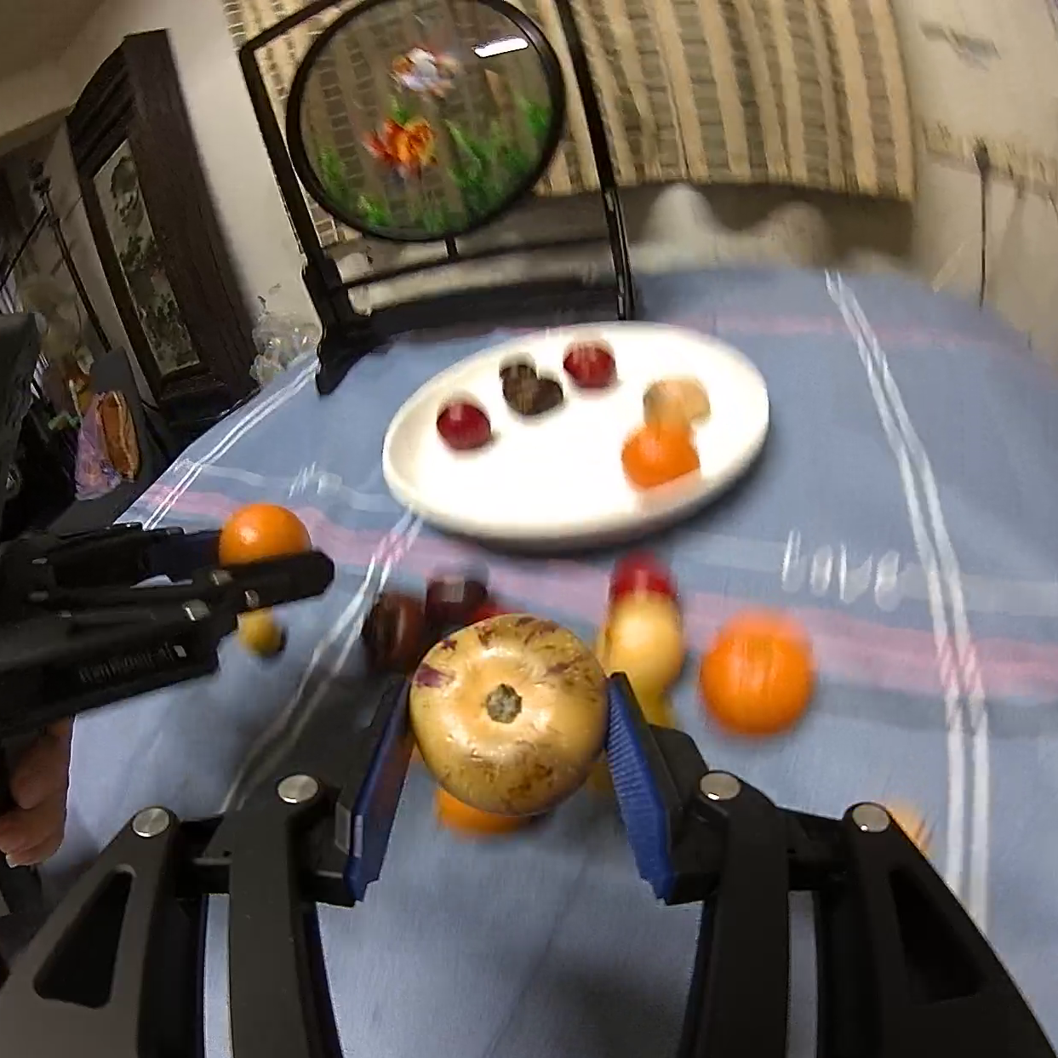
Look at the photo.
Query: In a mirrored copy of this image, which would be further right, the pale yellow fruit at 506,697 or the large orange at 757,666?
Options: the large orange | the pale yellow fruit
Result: the pale yellow fruit
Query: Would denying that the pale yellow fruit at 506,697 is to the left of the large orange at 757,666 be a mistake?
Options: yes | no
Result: yes
